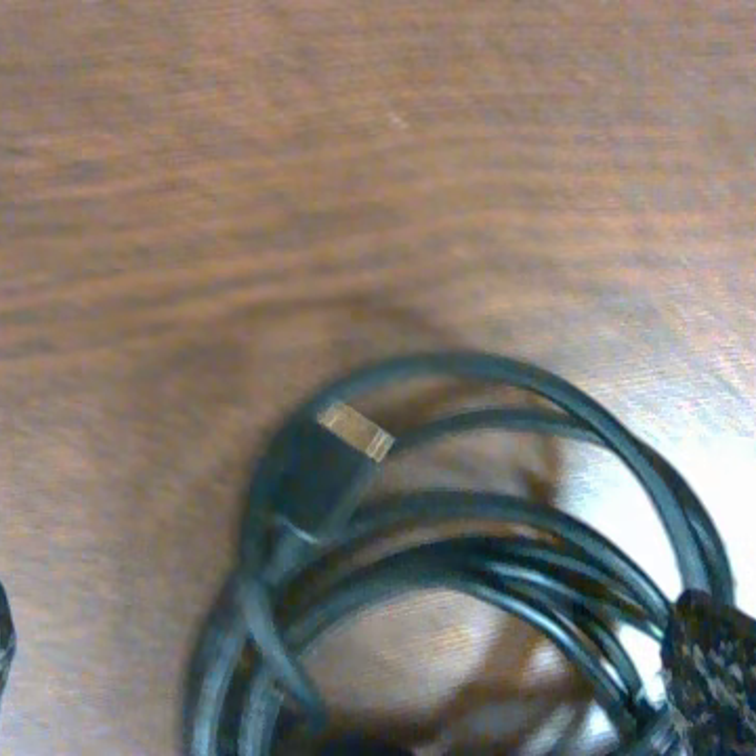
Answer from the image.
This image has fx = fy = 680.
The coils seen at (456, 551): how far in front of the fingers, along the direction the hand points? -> 0.061 m.
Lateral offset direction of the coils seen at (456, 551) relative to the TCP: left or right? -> Right.
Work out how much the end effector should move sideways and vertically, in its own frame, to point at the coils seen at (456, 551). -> 0.026 m right, then 0.039 m down.
